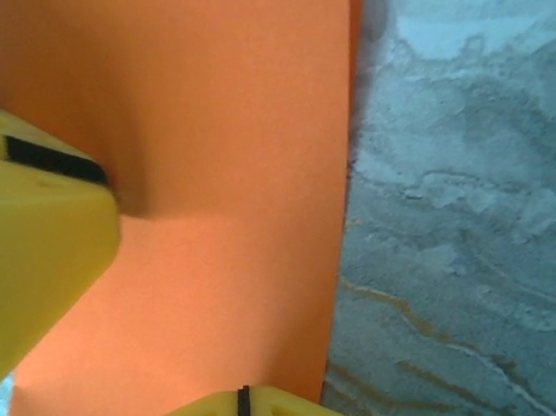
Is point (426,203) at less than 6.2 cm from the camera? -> no
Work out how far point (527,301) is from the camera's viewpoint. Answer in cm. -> Maybe 7.4 cm.
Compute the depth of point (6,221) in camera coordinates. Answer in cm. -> 6.7 cm.
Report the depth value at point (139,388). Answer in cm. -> 11.1 cm, roughly.
